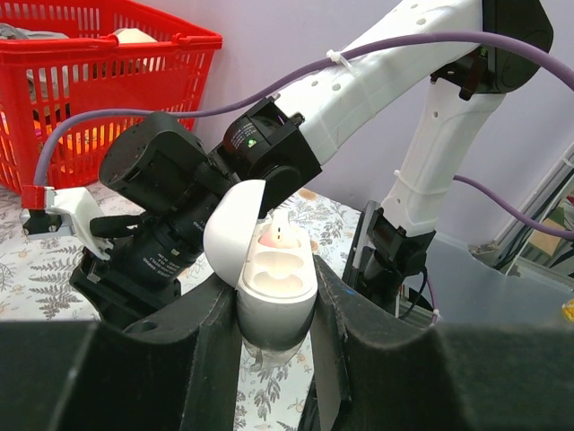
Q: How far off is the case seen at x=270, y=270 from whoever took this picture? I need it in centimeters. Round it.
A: 11 cm
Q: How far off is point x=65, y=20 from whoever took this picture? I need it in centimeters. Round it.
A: 70 cm
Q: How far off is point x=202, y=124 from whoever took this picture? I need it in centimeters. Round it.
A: 86 cm
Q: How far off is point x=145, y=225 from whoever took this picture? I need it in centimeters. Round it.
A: 31 cm
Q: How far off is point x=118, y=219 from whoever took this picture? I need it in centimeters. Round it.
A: 31 cm
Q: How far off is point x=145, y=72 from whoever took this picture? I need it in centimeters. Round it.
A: 57 cm
